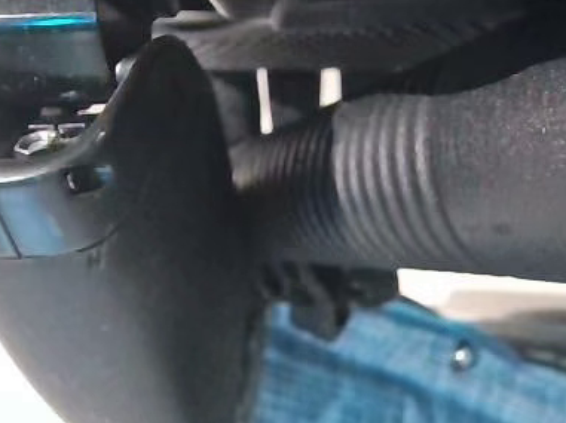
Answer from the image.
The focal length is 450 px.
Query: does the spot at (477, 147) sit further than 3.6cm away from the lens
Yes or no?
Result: Yes.
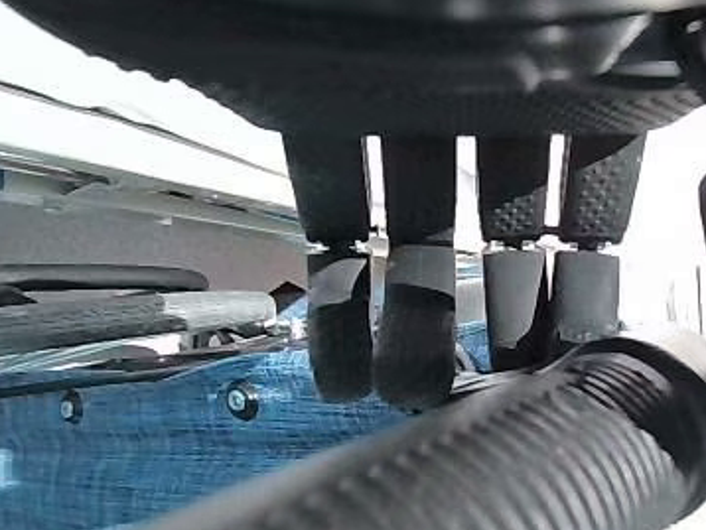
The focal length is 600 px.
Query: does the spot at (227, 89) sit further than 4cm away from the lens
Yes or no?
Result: Yes.
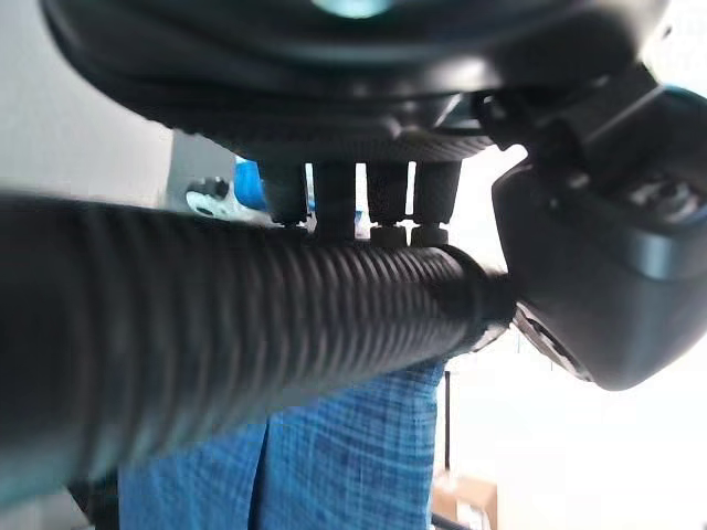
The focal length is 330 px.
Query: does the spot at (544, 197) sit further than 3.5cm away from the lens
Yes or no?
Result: Yes.
